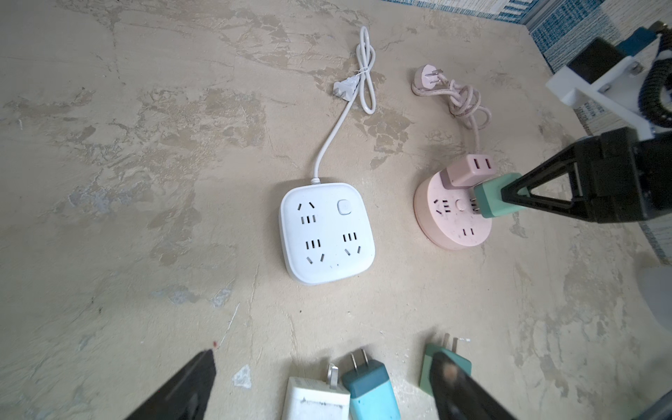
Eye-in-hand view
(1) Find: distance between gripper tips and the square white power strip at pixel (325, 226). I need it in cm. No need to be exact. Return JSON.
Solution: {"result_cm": 16}
